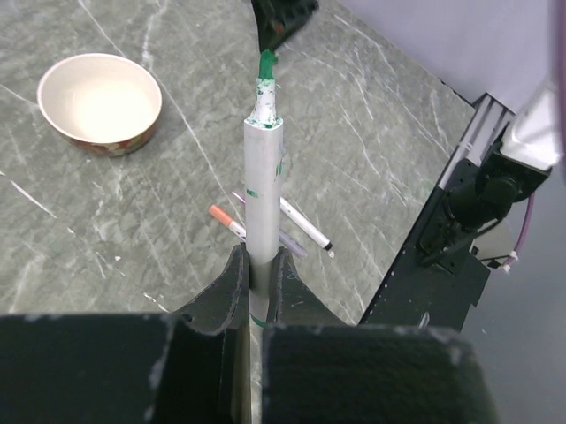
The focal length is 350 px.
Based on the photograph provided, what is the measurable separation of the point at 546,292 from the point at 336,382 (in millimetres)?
624

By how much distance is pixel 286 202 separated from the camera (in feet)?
1.424

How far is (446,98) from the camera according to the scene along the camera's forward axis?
0.621 m

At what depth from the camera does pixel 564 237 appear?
564 mm

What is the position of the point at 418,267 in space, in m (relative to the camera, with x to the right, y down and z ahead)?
(0.182, 0.071, 0.460)

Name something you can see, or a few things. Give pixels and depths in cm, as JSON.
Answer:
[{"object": "green pen", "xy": [263, 168], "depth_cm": 10.8}, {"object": "table", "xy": [133, 221], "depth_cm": 37.9}]

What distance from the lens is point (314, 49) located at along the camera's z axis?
57.0cm

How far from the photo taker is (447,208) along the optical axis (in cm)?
49.7

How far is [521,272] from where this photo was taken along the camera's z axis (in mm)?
509

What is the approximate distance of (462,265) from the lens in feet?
1.564

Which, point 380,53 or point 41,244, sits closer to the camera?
point 41,244

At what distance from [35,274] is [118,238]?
0.081m

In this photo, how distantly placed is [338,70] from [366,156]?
0.542 ft

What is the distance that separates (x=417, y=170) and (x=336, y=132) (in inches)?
5.51

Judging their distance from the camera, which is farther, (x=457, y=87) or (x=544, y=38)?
(x=457, y=87)

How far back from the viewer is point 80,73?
374 mm

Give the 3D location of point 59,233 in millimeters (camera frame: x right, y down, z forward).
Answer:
(-229, 20, 353)

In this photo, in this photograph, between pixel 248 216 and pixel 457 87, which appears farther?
pixel 457 87
